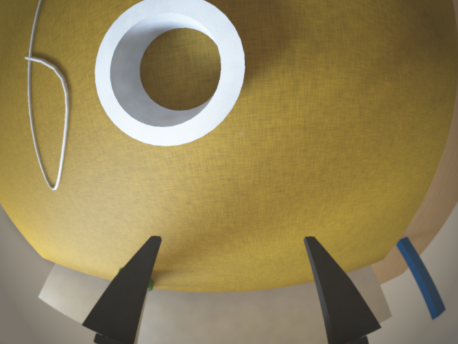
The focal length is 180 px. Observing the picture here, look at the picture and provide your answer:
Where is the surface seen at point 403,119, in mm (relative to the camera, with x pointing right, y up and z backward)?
(218, 65, -149)

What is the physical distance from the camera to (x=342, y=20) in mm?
104

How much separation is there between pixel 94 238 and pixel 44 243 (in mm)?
328

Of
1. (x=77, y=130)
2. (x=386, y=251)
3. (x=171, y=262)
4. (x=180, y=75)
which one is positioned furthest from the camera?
(x=386, y=251)

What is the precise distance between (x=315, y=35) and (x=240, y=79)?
9.5 cm

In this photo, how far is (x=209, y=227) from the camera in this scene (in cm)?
23.8

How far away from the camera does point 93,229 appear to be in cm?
25.6

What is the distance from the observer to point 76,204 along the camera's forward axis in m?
0.224

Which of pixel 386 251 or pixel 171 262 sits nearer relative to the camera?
pixel 171 262

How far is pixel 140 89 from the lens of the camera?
5.47 inches

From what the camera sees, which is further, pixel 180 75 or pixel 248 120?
pixel 248 120

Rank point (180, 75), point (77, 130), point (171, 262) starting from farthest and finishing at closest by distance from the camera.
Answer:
point (171, 262) > point (77, 130) > point (180, 75)

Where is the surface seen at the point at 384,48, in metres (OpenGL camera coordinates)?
(0.162, 0.128, -0.111)

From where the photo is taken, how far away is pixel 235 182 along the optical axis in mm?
198

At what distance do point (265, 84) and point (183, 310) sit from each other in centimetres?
53.0

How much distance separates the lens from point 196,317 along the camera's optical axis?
368mm

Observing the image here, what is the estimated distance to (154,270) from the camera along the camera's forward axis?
12.35 inches

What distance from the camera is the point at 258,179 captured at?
196 mm

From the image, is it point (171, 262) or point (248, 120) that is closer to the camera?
point (248, 120)

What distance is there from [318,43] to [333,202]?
0.189m

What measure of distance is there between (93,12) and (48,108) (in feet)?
0.429

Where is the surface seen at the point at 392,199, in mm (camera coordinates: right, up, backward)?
(271, -45, -218)

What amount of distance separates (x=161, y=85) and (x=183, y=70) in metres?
0.024
